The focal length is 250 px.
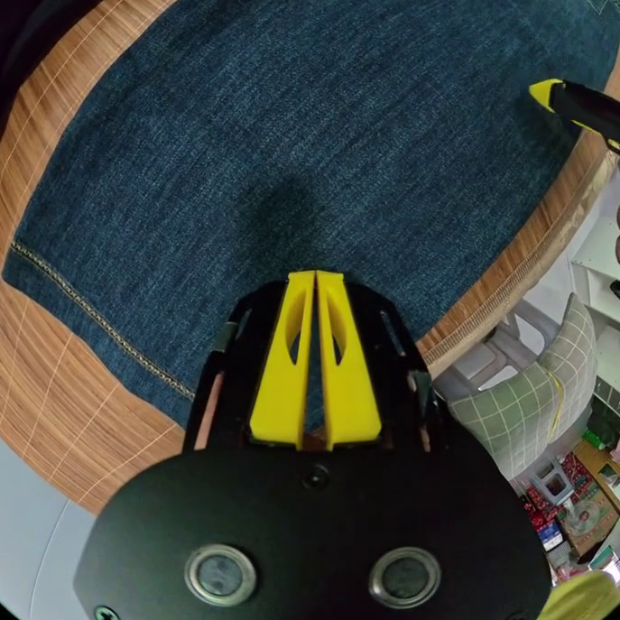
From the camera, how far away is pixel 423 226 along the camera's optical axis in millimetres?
179

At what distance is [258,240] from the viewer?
18.4cm

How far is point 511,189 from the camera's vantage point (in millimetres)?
164

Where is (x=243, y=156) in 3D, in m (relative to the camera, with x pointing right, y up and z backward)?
(-0.049, 0.109, -0.159)

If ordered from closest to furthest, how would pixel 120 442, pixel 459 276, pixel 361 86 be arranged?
1. pixel 361 86
2. pixel 459 276
3. pixel 120 442

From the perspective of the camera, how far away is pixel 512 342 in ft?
2.720

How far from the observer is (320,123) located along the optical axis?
0.150 meters

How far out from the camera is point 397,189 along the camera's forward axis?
0.554ft

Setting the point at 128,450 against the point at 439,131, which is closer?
the point at 439,131

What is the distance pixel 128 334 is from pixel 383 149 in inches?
10.34

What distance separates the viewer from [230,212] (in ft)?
0.572

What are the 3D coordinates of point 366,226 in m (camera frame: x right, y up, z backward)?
(0.043, 0.061, -0.180)

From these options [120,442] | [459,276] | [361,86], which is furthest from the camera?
[120,442]

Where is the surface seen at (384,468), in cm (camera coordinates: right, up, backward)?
(1.7, -3.7, -5.2)

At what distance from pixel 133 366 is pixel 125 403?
85mm

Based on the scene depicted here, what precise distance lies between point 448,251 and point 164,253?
22.9cm

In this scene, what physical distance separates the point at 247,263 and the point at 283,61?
15.7 cm

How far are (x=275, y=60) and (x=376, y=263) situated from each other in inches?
6.89

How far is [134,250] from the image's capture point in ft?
0.580

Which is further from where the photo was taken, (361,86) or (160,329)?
(160,329)

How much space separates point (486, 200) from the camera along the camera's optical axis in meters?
0.169

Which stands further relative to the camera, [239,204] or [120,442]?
[120,442]

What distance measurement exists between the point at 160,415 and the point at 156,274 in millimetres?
173
